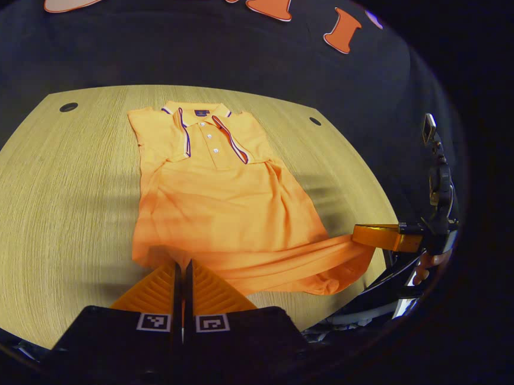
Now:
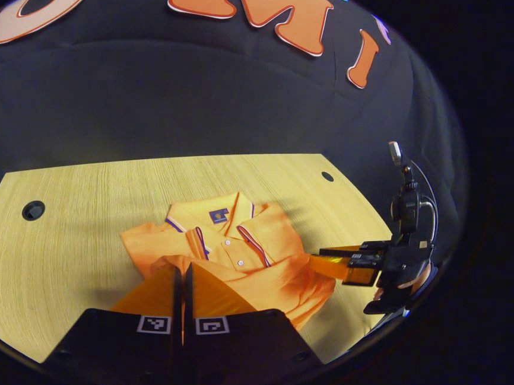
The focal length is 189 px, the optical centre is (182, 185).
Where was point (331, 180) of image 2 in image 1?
[318, 124]
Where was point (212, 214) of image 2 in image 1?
[197, 111]
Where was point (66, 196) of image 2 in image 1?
[94, 100]
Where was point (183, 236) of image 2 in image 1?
[170, 117]
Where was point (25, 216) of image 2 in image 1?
[61, 110]
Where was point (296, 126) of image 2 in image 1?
[280, 73]
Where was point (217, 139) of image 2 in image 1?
[211, 74]
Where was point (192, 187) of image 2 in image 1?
[185, 99]
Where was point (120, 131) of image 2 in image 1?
[140, 63]
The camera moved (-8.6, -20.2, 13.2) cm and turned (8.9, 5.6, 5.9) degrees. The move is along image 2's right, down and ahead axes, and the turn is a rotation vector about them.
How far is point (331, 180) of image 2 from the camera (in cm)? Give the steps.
In image 1: (318, 124)
Lens distortion: too large to triangulate
Depth by eye ~ 51.1 cm
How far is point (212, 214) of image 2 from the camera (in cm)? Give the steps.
In image 1: (197, 111)
Lens distortion: too large to triangulate
Depth by eye ~ 34.8 cm
